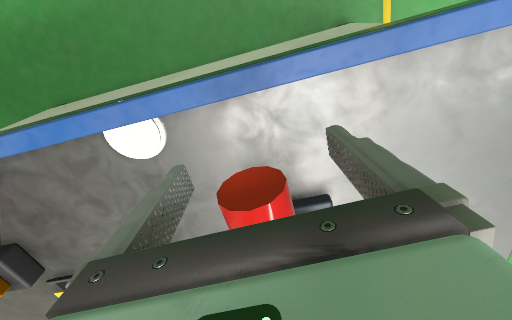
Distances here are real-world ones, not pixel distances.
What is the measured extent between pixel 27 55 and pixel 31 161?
3.603 ft

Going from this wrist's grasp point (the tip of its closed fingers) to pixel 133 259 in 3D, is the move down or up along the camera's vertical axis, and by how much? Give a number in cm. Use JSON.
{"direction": "down", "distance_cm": 3.2}

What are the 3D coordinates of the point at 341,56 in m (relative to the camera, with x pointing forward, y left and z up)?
(0.310, -0.112, 0.135)

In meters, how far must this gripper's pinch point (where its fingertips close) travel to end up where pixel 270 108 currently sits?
0.197

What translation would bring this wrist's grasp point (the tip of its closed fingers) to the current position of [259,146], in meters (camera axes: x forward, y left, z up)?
(0.212, -0.005, 0.023)

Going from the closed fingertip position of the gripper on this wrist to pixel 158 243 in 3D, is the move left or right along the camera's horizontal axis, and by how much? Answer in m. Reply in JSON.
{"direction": "left", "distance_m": 0.052}

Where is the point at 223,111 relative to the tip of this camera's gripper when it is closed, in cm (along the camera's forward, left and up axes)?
(18.2, 5.1, 7.5)

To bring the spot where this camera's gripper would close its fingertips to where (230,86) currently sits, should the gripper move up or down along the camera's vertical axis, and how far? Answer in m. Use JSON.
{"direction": "up", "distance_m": 0.102}

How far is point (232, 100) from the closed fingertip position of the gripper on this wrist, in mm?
198

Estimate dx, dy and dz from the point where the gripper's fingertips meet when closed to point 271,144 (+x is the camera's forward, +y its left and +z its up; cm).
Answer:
(21.0, -2.5, 2.6)

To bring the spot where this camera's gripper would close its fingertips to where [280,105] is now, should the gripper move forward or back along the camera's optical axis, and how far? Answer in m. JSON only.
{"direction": "forward", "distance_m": 0.176}

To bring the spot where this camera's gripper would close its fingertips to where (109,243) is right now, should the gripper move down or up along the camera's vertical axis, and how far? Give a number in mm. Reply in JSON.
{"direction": "down", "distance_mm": 38}

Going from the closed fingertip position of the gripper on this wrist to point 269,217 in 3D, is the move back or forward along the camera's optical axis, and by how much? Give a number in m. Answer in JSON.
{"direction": "back", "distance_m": 0.033}

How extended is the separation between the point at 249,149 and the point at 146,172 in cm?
19.1

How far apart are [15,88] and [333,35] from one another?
1525 millimetres

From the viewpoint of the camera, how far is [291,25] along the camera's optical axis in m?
1.048

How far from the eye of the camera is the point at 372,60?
31.3 cm

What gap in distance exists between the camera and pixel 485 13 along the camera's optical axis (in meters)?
0.285

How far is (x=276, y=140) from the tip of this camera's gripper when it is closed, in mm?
211

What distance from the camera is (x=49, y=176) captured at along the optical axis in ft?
1.417
